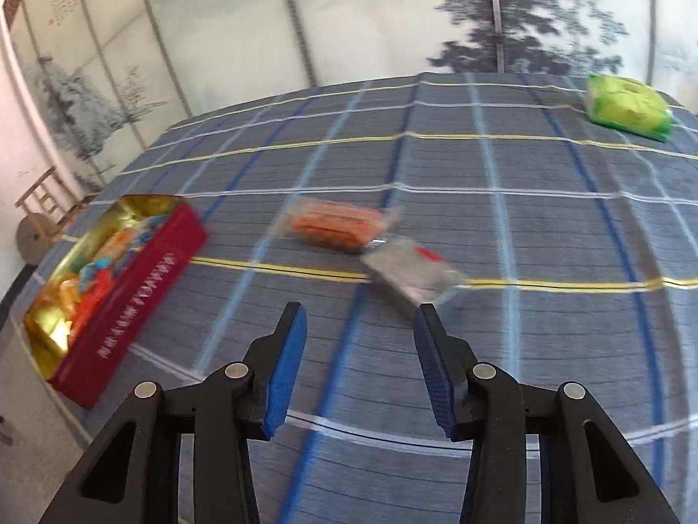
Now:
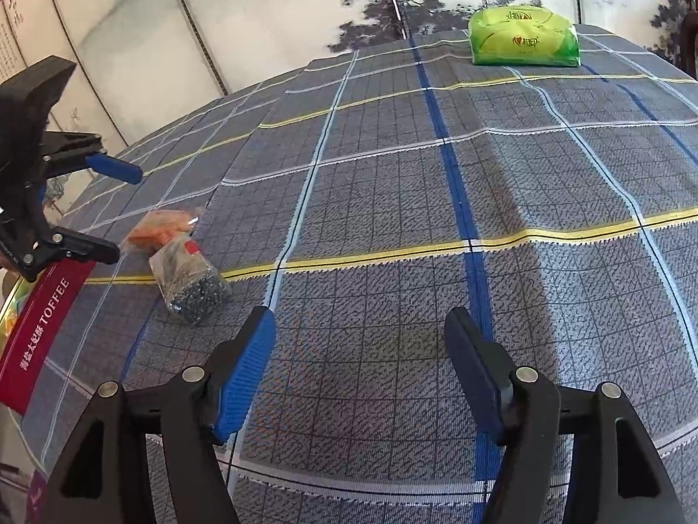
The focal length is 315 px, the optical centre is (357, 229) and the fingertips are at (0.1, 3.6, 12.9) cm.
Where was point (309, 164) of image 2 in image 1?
[490, 188]
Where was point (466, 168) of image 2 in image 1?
[618, 223]
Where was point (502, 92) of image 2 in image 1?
[623, 158]
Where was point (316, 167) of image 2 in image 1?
[499, 194]
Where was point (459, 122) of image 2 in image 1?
[600, 180]
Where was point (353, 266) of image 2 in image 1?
[569, 291]
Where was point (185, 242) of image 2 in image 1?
[414, 247]
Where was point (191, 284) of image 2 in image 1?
[450, 292]
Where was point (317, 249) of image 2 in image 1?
[534, 271]
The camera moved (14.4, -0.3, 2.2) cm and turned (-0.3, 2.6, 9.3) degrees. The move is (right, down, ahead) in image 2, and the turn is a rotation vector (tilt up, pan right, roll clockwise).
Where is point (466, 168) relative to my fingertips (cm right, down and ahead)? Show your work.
In image 1: (618, 223)
Lens distortion: too large to triangulate
Depth ≈ 19.4 cm
Right of the camera ≈ 7.1 cm
Down from the camera ≈ -4.0 cm
Offset = (right, down, depth) − fingertips = (7.1, -4.0, 19.4) − (0.1, 3.6, 12.9) = (7.0, -7.6, 6.5) cm
Between the fingers? no
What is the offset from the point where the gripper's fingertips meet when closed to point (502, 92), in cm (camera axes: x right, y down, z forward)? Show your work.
In image 1: (623, 158)
Lens distortion: too large to triangulate
Depth ≈ 25.6 cm
Right of the camera ≈ 13.8 cm
Down from the camera ≈ -13.1 cm
Offset = (right, down, depth) − fingertips = (13.8, -13.1, 25.6) − (0.1, 3.6, 12.9) = (13.7, -16.7, 12.7) cm
Between the fingers? no
